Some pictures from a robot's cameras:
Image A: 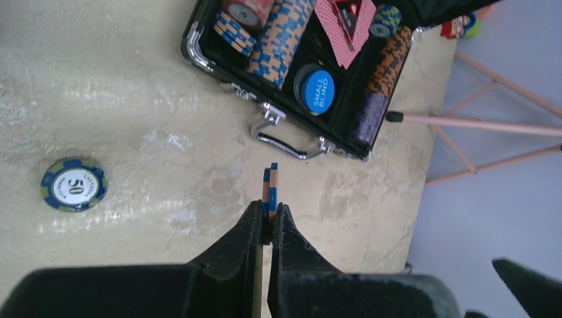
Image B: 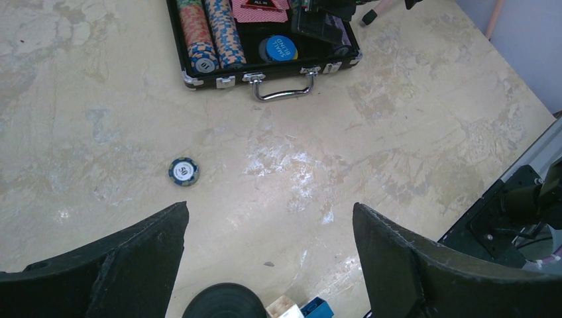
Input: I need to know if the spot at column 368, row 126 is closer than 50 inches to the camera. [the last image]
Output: yes
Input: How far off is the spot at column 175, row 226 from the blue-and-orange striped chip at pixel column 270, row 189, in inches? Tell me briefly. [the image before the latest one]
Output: Roughly 7.4 inches in a straight line.
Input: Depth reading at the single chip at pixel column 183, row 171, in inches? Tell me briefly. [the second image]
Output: Looks like 15.4 inches.
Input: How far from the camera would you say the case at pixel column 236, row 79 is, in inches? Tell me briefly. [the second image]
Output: About 17.1 inches from the camera.
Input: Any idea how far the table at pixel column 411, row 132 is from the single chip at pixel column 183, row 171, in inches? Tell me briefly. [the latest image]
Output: ~15.4 inches
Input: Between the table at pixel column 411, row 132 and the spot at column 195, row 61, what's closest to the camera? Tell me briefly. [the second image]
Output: Looks like the spot at column 195, row 61.
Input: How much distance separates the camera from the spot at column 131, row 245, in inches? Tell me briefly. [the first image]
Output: Approximately 10.1 inches.
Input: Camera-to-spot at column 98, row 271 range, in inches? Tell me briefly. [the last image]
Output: The spot at column 98, row 271 sits about 2.9 inches away.
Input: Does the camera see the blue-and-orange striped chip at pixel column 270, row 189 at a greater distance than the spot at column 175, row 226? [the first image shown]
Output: no
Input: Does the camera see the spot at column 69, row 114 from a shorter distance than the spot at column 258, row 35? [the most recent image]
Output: yes
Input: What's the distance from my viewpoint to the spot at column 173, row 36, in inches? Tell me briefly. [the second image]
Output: That's 18.2 inches.
